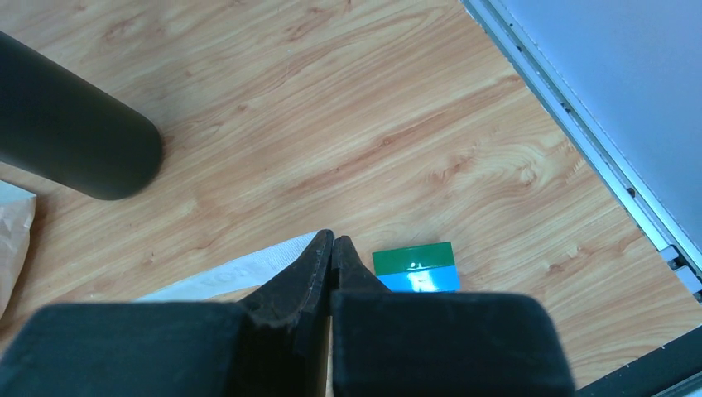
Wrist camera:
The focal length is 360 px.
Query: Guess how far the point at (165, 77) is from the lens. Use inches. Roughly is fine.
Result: It's 16 inches away.
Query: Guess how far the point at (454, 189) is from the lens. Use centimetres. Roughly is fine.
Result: The camera is 33 centimetres from the point at (454, 189).
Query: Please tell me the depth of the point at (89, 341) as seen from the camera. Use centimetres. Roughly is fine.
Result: It's 3 centimetres away.
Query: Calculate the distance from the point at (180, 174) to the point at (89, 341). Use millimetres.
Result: About 368 millimetres.
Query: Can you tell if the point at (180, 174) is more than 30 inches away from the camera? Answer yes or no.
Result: no
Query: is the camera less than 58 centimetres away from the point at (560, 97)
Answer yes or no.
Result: yes
